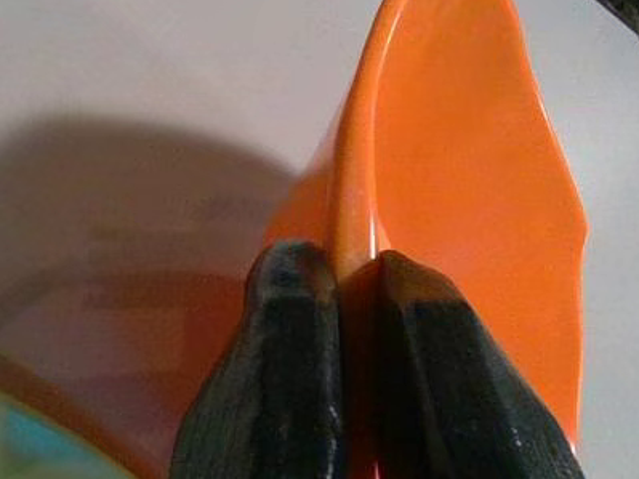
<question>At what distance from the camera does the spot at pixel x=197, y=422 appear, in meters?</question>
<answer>0.07 m</answer>
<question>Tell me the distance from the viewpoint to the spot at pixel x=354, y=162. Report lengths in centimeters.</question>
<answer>10 cm</answer>
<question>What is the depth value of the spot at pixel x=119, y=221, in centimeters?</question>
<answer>16 cm</answer>
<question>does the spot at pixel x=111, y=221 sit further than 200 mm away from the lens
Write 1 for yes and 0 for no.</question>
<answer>0</answer>
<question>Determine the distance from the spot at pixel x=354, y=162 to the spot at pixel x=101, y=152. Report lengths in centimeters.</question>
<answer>9 cm</answer>
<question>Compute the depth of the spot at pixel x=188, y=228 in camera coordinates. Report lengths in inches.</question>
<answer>7 in</answer>
